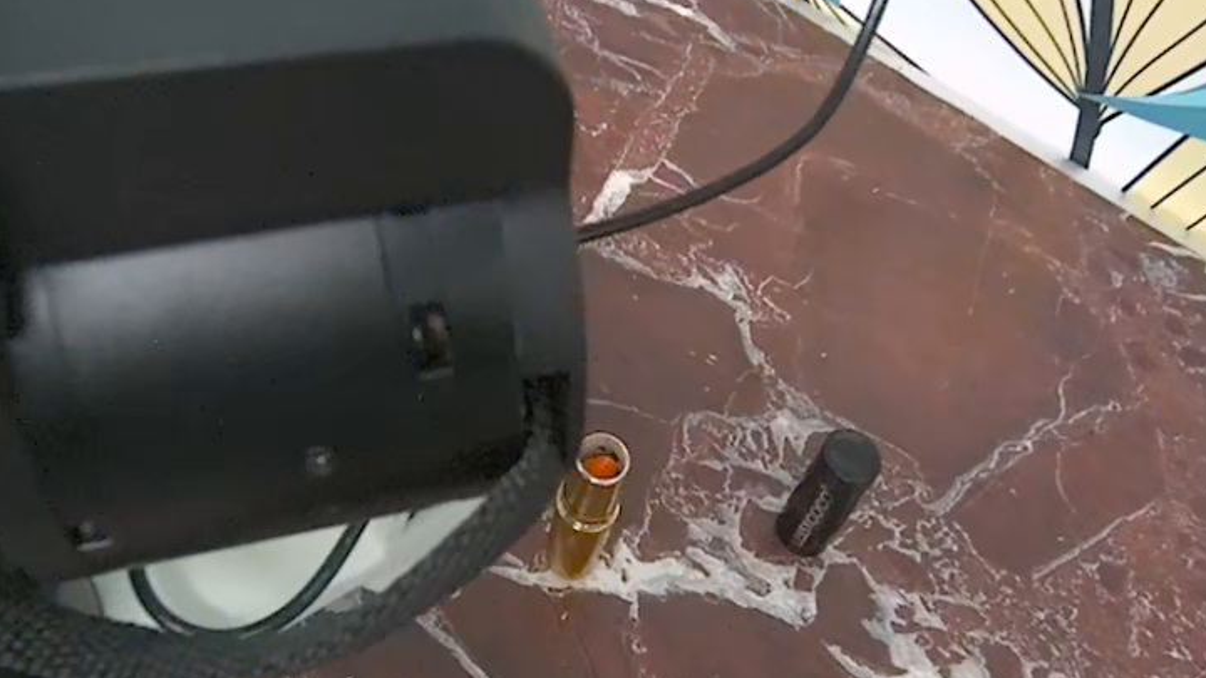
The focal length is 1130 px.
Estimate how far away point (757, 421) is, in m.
0.423
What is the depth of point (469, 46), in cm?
8.8
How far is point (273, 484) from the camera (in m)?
0.110
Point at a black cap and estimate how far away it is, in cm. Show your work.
Location: (821, 498)
Edge pixels: (796, 554), (861, 432)
Size in pixels = √((861 − 796)² + (554 − 432)²) = 138 px
True size ≈ 4.8 cm
Depth = focal length × true size / size in pixels = 1130 × 4.8 / 138 = 39.3 cm
